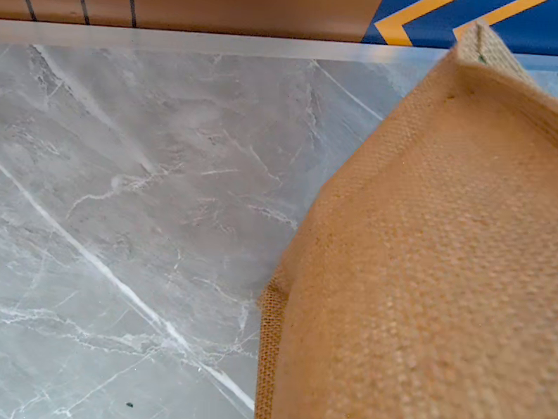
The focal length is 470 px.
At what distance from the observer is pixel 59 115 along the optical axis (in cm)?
35.2

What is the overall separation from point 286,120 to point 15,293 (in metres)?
0.22

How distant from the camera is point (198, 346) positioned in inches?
12.46

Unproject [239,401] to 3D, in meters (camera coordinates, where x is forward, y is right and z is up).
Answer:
(0.310, -0.026, -0.120)

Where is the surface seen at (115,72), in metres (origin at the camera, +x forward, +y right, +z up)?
(0.371, -0.119, 0.092)

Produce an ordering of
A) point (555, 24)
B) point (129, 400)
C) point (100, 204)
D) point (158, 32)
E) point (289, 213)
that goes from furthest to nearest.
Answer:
1. point (555, 24)
2. point (158, 32)
3. point (289, 213)
4. point (100, 204)
5. point (129, 400)

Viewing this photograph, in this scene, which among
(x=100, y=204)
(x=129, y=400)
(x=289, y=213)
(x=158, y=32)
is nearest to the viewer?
(x=129, y=400)

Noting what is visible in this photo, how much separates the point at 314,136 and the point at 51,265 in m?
0.21

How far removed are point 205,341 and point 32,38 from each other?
0.24 m

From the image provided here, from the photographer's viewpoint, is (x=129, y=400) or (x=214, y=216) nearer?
(x=129, y=400)

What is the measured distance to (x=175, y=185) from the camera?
1.152 ft

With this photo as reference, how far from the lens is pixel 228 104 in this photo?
1.253 ft

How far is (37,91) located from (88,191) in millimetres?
77

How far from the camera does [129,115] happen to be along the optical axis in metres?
0.36

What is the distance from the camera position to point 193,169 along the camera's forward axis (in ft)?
1.18

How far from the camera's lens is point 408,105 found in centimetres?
16.0

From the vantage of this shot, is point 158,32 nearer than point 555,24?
Yes

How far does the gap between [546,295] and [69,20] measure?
0.41m

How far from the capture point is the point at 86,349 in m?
0.30

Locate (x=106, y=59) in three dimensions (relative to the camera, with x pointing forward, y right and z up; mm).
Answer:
(373, -126, 102)

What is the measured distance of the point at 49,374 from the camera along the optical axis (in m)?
0.29
